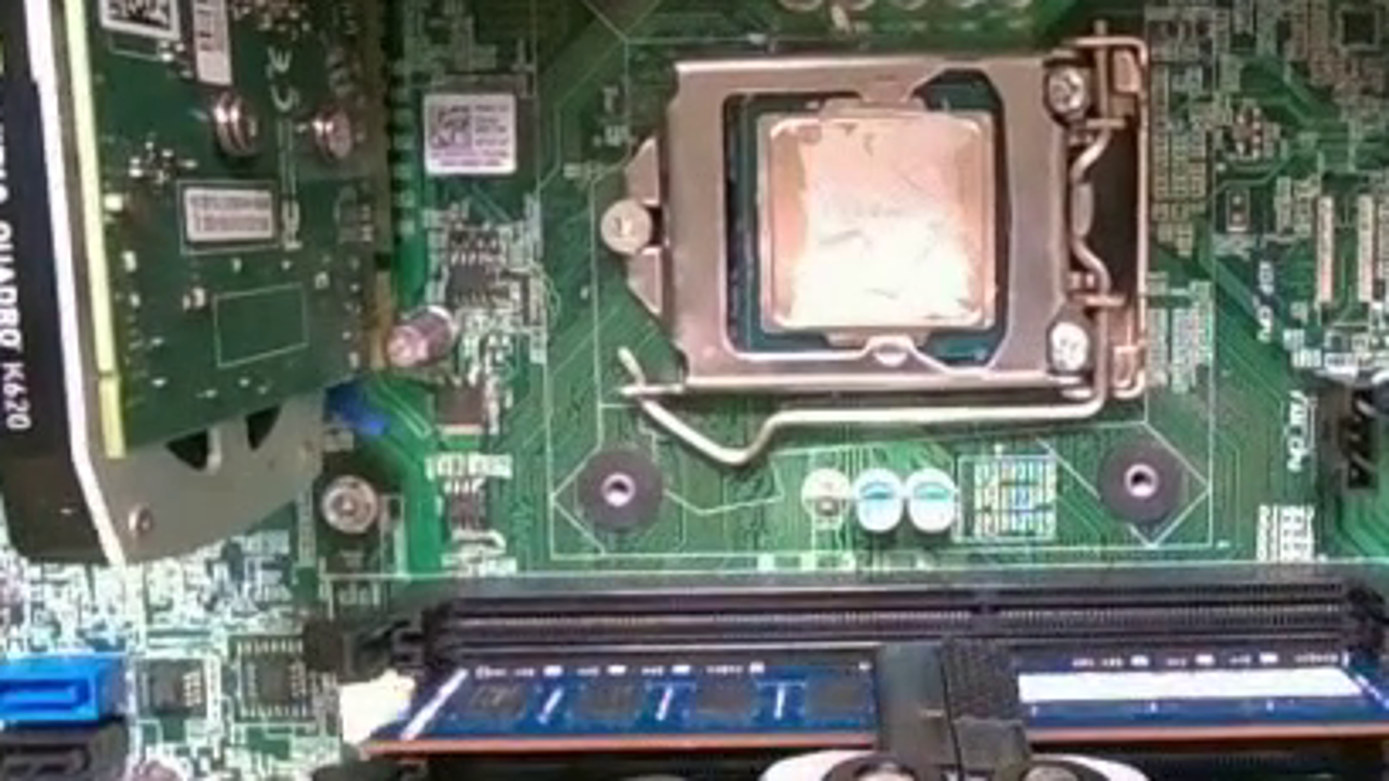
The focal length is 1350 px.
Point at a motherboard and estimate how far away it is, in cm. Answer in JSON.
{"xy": [738, 49], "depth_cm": 18.6}
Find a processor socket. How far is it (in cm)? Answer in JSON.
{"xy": [857, 229], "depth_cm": 18.6}
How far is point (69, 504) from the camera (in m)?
0.124
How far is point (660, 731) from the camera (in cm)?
17.9
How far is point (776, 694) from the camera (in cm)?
18.4
